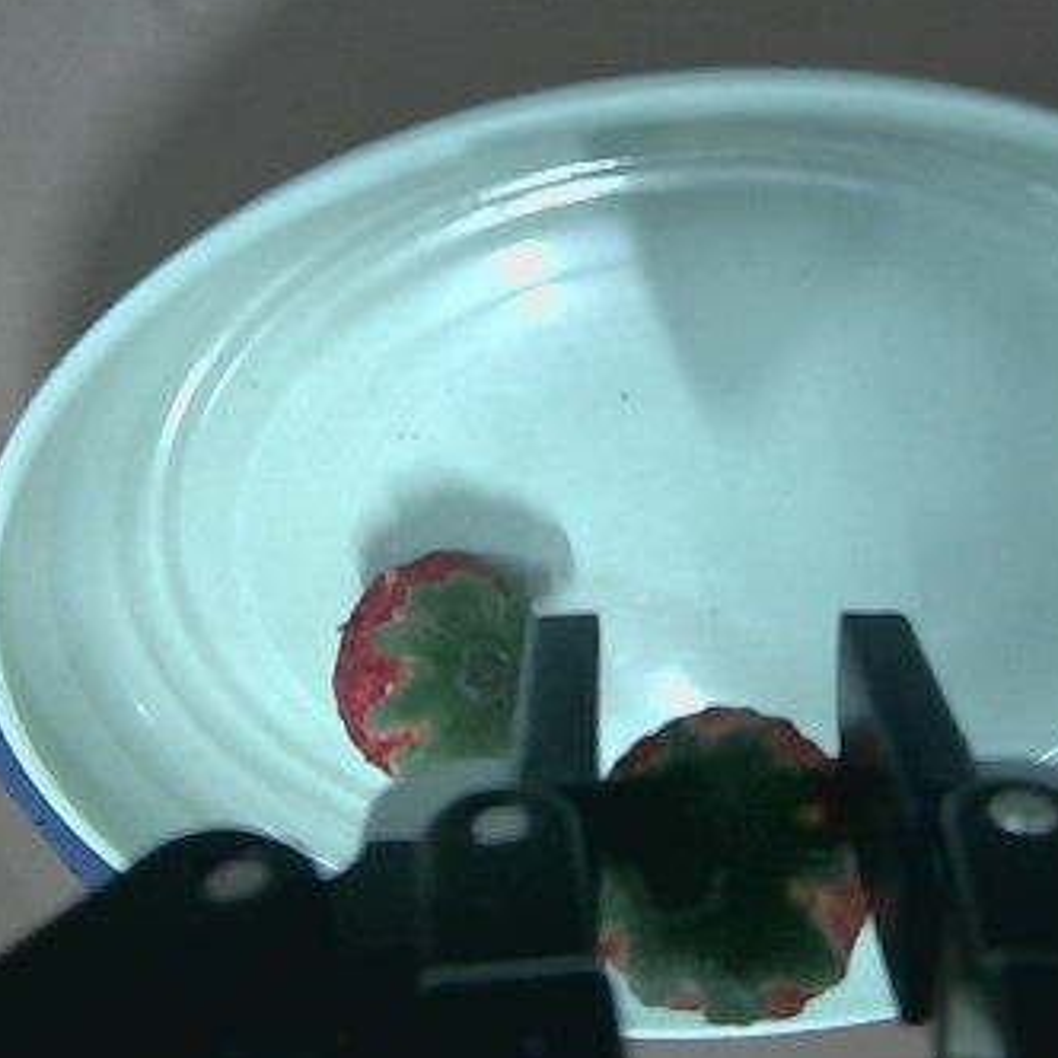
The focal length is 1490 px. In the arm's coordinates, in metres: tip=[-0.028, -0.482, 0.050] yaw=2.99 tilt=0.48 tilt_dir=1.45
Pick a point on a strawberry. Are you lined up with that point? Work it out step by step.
Strawberry: pixel (731, 887)
Going straight down, the gripper lands at: (725, 695)
Offset right in the image ≈ -0.001 m
Offset up in the image ≈ -0.002 m
Image right, in the arm's axes = (cos(yaw), sin(yaw)) = (cos(2.99), sin(2.99)) = (-0.989, 0.151)
Image up, in the arm's axes = (-sin(yaw), cos(yaw)) = (-0.151, -0.989)
Move = offset right × image right + offset up × image up = -0.001 × (-0.989, 0.151) + (-0.002) × (-0.151, -0.989) = (0.001, 0.002) m
Target = tip + move = (-0.028, -0.482) + (0.001, 0.002) = (-0.027, -0.480) m
Length of the move = √(0.001² + 0.002²) = 0.002 m
Lined up (within 0.02 m)? 0.002 < 0.02, so yes
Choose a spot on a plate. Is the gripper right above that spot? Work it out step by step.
Plate: pixel (753, 355)
Going straight down, the gripper lands at: (725, 695)
Offset right in the image ≈ 0.006 m
Offset up in the image ≈ 0.008 m
Image right, in the arm's axes = (cos(yaw), sin(yaw)) = (cos(2.99), sin(2.99)) = (-0.989, 0.151)
Image up, in the arm's axes = (-sin(yaw), cos(yaw)) = (-0.151, -0.989)
Move = offset right × image right + offset up × image up = 0.006 × (-0.989, 0.151) + 0.008 × (-0.151, -0.989) = (-0.007, -0.007) m
Target = tip + move = (-0.028, -0.482) + (-0.007, -0.007) = (-0.035, -0.489) m
Length of the move = √((-0.007)² + (-0.007)²) = 0.010 m
Lined up (within 0.02 m)? 0.010 < 0.02, so yes
